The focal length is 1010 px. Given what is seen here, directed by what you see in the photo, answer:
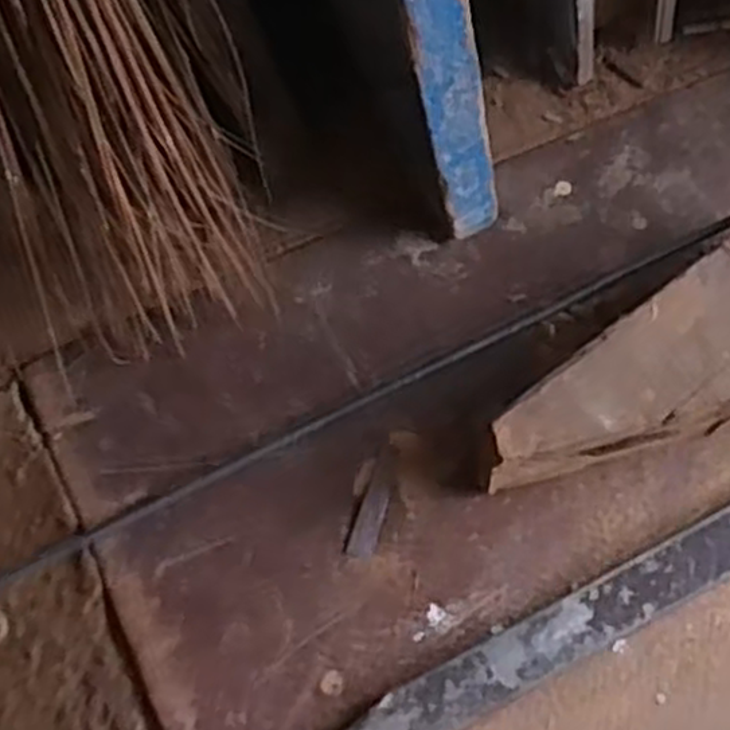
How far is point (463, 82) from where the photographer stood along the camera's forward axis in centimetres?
50.6

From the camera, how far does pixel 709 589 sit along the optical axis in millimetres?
571

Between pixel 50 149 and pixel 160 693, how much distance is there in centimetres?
29.4

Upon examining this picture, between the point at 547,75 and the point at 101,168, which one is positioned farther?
the point at 547,75

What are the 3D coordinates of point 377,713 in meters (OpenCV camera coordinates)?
(0.007, 0.184, 0.545)

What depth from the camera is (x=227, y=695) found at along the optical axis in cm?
56.2

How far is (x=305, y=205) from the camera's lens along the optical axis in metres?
0.67

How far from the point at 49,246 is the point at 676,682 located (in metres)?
0.41

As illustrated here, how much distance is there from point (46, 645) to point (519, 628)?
0.875ft

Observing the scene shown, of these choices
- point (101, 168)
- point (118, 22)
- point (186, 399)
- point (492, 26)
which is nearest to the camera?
point (118, 22)

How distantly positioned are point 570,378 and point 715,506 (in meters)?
0.14

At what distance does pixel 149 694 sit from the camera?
1.855 feet

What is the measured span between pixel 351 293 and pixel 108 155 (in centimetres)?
20.9

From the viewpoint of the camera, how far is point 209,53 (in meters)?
0.49

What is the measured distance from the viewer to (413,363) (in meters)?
0.62

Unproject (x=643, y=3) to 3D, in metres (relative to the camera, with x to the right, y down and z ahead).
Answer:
(0.198, -0.258, 0.694)

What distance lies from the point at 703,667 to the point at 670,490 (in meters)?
0.10

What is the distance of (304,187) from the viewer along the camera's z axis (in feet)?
2.18

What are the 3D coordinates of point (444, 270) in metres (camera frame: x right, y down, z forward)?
(0.052, -0.062, 0.656)

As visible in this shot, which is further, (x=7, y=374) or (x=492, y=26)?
(x=492, y=26)

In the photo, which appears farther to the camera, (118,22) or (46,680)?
(46,680)

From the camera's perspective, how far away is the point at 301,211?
2.213ft

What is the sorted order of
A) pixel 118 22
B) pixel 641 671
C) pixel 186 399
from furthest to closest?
pixel 186 399, pixel 641 671, pixel 118 22
